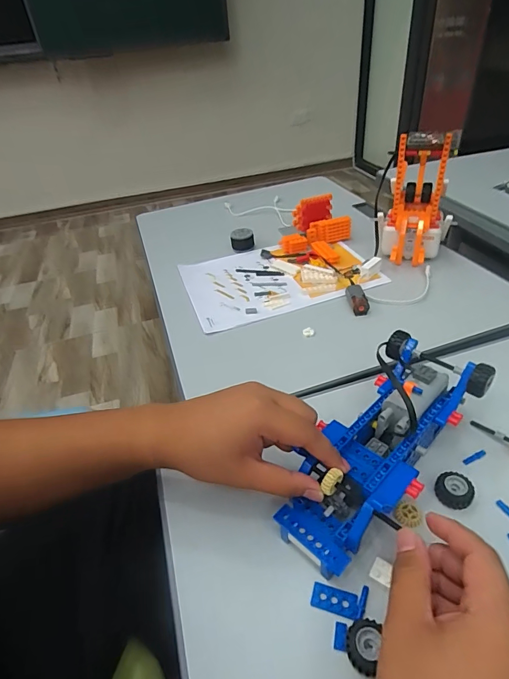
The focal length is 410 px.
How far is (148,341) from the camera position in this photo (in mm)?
1593

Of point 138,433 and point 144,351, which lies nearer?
point 138,433

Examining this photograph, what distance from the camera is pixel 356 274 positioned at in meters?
0.64

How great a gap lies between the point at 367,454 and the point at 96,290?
2.05 meters

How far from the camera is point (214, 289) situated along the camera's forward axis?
662 millimetres

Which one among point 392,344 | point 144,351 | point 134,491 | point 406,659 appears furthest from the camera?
point 144,351

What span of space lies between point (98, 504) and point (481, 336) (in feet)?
1.89

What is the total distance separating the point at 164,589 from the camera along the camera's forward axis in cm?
56.7

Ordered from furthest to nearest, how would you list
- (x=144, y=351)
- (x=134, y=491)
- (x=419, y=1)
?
(x=419, y=1), (x=144, y=351), (x=134, y=491)

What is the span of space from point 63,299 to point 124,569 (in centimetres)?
165.3

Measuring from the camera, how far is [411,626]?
0.21m

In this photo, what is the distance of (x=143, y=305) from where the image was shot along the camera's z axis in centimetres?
176.3

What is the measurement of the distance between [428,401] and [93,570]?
500mm

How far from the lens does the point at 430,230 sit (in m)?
0.61

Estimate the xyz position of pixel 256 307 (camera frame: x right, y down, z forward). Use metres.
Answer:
(0.003, -0.049, 0.605)

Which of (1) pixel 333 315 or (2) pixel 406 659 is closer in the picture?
(2) pixel 406 659

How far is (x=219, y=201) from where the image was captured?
989 mm

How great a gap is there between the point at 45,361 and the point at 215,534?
1.48m

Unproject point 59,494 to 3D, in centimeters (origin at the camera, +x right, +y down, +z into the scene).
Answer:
(-16.3, 12.9, 34.1)

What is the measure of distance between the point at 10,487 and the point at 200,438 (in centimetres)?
17.3

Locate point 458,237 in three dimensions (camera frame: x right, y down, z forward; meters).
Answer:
(0.563, -0.283, 1.119)

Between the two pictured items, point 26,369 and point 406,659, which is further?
point 26,369

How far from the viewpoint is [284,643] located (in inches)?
11.33
